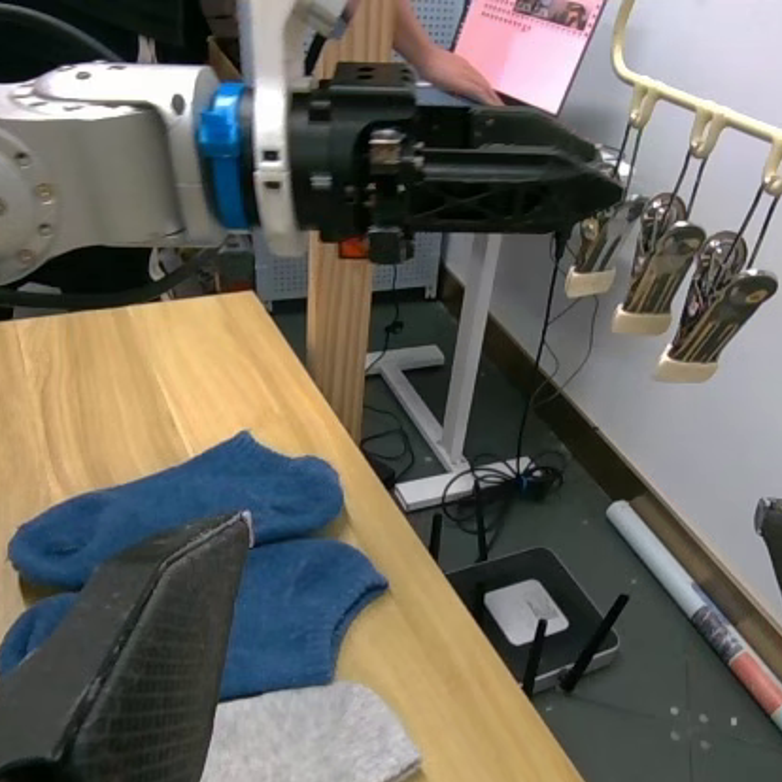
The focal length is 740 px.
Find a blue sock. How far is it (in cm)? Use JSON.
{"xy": [289, 495], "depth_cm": 45.6}
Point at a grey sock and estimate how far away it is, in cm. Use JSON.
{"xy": [299, 764], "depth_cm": 33.4}
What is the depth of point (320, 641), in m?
0.38
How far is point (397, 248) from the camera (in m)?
0.28
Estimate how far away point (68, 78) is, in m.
0.25
